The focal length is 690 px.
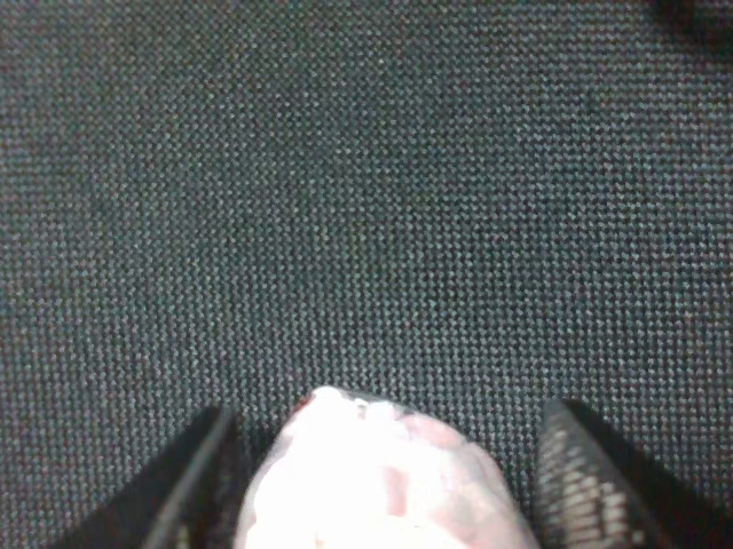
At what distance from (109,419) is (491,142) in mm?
90

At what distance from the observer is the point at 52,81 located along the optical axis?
0.431 ft

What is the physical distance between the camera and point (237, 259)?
0.132m

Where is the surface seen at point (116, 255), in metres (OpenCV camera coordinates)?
(-0.047, -0.005, 0.132)

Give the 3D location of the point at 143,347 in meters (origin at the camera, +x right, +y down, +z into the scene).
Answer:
(-0.042, 0.013, 0.133)

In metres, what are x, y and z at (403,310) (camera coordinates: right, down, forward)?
(0.008, 0.006, 0.132)

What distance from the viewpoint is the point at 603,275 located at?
13.2 cm

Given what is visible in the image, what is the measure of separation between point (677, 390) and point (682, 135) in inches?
1.91

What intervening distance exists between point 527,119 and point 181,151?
0.216 feet

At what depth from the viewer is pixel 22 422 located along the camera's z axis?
0.135 m

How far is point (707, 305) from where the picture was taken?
0.132 metres

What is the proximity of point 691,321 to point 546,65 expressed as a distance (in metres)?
0.056

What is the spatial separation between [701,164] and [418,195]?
0.054 meters

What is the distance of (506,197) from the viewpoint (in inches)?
5.17

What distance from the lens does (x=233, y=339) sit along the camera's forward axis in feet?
0.436

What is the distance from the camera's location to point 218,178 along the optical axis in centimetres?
13.2

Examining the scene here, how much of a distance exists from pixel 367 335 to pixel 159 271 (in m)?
0.042

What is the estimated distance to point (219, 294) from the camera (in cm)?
13.3
